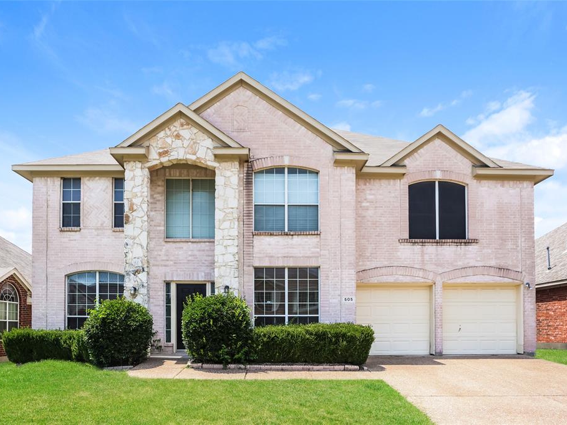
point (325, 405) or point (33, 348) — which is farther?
point (33, 348)

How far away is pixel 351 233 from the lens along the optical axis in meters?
14.8

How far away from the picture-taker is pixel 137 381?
10938 millimetres

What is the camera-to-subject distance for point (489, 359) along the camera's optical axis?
15.3 metres

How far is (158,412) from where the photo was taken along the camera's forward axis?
338 inches

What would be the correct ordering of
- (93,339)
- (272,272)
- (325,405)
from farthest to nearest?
(272,272) > (93,339) > (325,405)

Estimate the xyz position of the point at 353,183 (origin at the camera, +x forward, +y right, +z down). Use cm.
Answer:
(1499, 214, -88)

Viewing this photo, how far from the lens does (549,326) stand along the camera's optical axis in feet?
68.4

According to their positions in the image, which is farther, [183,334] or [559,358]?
[559,358]

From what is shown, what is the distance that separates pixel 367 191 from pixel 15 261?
1735 centimetres

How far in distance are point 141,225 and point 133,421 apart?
280 inches

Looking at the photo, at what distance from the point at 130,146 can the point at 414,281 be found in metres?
9.82

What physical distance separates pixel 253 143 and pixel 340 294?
530cm

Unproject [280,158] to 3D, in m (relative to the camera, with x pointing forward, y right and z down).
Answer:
(14.95, -0.10, -1.64)

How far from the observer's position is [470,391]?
34.6 feet

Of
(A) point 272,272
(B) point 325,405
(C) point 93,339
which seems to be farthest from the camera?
(A) point 272,272

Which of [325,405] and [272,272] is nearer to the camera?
[325,405]

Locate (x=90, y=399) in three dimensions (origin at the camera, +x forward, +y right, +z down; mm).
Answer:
(9380, -3715, 3599)

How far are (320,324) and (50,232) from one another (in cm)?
922

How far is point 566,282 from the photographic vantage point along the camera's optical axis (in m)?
19.6

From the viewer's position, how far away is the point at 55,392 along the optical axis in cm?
977

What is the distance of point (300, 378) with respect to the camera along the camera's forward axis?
1150 cm

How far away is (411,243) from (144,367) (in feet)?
29.6
